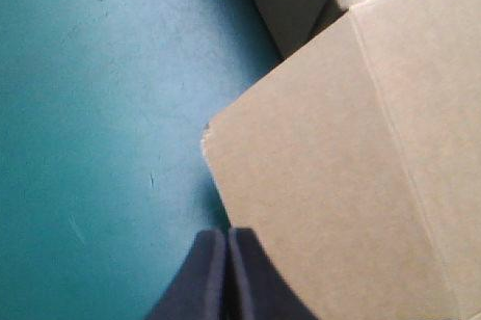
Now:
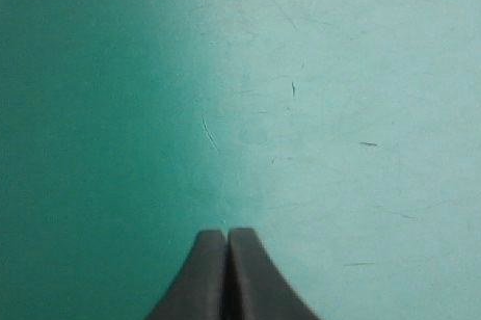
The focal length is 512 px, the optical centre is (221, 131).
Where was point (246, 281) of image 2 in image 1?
on the gripper
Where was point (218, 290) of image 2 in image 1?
on the gripper
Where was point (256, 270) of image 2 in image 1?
on the gripper
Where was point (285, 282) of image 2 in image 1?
on the gripper
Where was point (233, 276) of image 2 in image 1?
on the gripper
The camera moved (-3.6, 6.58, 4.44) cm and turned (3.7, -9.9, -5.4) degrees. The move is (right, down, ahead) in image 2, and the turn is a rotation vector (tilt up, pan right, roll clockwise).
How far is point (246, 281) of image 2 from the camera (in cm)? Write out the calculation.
Same point in image 1: it moves with the camera, so can't triangulate
Depth by eye ≈ 9.1 cm
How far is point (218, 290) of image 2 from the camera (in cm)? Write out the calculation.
Same point in image 1: it moves with the camera, so can't triangulate
Depth by eye ≈ 8.9 cm
